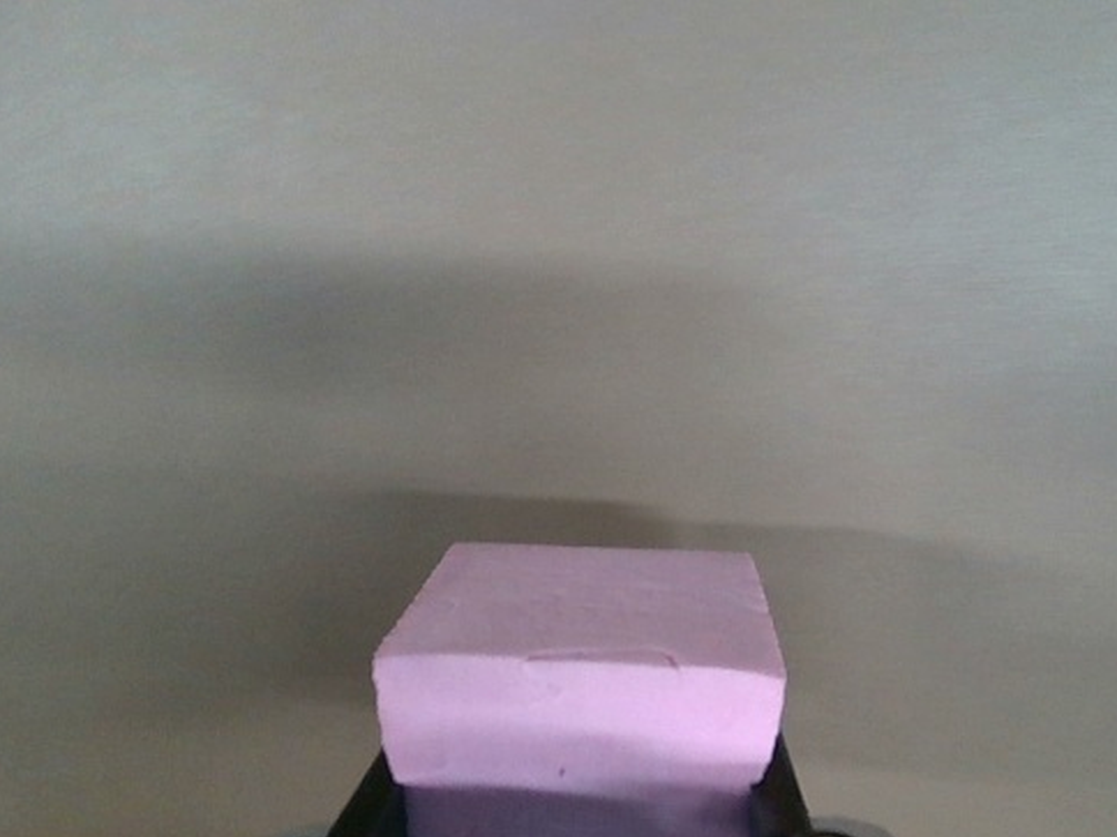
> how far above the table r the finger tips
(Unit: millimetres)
Approximately 86 mm
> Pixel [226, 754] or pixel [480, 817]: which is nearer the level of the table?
Pixel [226, 754]
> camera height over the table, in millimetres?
Approximately 234 mm
